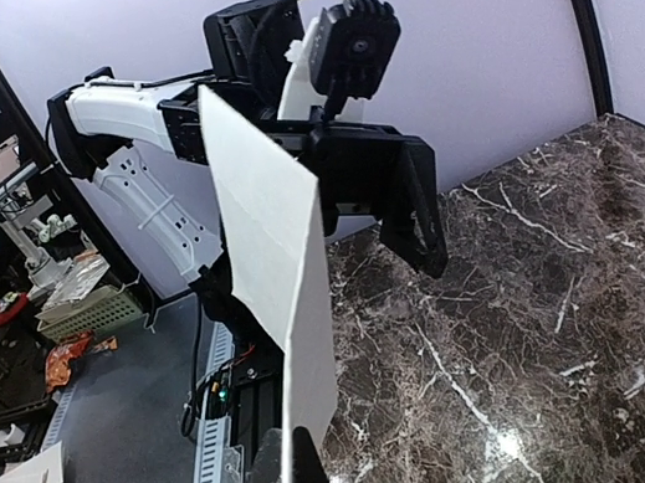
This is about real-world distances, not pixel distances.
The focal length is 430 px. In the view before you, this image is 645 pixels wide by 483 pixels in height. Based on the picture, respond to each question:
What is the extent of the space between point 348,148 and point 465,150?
0.565 m

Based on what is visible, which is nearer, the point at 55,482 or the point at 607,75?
the point at 55,482

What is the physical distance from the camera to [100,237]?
0.733 m

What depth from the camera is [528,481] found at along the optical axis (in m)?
0.303

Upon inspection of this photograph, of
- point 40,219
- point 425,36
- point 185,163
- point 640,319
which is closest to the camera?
point 640,319

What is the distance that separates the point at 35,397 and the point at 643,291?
2952mm

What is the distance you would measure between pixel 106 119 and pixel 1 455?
0.679 m

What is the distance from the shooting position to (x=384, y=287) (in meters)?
0.599

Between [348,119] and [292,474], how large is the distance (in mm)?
208

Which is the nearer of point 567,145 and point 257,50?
point 257,50

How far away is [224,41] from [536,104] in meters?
0.651

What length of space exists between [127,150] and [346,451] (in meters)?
0.442

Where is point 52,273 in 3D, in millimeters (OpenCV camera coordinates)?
(-842, 108, 1149)

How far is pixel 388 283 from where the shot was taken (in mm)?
600

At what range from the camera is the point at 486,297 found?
1.638 ft

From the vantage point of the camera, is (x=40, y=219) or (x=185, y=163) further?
(x=40, y=219)

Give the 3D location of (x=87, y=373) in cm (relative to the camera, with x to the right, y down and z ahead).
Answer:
(-46.2, 26.8, 73.1)

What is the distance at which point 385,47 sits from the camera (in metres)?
0.192

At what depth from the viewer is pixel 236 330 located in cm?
58.6

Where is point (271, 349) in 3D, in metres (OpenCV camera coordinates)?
(-0.070, 0.151, 0.580)

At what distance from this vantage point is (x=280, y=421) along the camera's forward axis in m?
0.477

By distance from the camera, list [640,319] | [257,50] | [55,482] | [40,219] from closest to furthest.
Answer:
[257,50], [640,319], [55,482], [40,219]

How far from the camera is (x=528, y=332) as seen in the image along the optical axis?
1.410 ft
